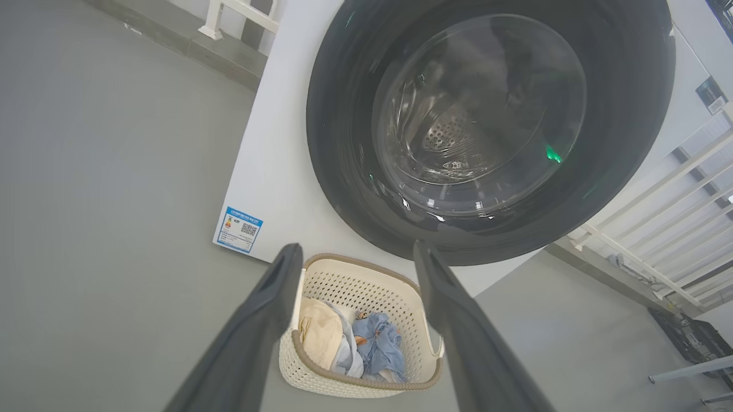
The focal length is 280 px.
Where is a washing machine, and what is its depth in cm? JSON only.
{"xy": [456, 118], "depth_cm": 45.2}
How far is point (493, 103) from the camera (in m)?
0.434
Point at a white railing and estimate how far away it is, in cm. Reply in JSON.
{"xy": [668, 230], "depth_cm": 151.4}
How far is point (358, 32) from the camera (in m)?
0.317
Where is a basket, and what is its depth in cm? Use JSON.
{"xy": [345, 281], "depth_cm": 59.5}
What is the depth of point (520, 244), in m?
0.499
